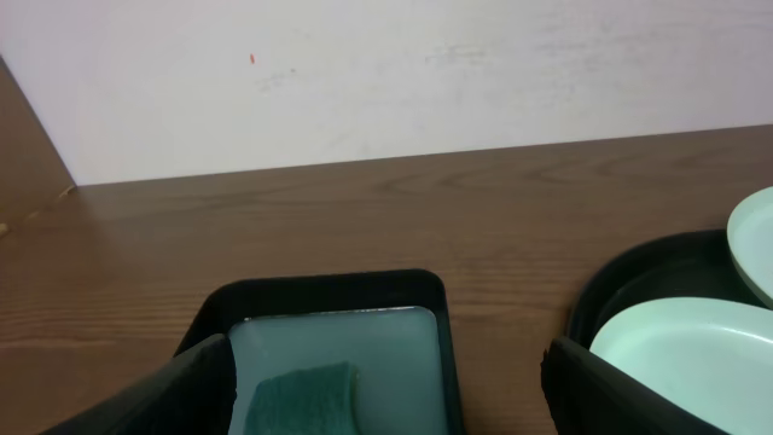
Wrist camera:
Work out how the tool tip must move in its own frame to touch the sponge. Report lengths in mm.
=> left 54 / down 136 / forward 99
